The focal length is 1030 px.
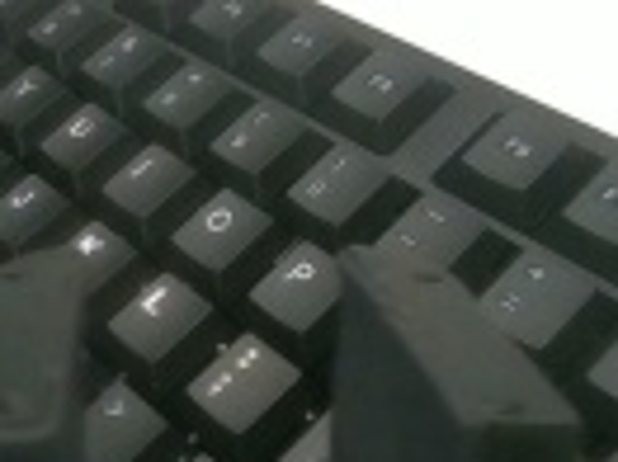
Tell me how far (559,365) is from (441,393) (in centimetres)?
7.9

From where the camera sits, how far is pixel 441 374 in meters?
0.081

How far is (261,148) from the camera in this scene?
0.184 meters

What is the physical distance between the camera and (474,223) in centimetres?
16.7

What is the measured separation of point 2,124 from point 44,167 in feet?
0.049

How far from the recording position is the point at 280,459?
0.146m

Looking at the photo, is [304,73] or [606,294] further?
[304,73]

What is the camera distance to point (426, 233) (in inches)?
6.60

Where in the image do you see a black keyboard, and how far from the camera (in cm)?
(68, 96), 20.2 cm

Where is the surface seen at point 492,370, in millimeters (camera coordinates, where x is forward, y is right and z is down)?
(82, 14, 11)

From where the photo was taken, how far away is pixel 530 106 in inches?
7.30

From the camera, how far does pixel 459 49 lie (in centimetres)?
22.2

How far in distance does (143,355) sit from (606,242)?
7.1 centimetres

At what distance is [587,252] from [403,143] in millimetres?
38

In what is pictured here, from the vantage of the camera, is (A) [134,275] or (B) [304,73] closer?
(A) [134,275]

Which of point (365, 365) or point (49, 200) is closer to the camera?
point (365, 365)

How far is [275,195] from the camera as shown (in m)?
0.182

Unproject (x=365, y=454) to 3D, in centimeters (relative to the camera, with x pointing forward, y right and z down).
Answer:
(9.4, 0.5, 2.0)
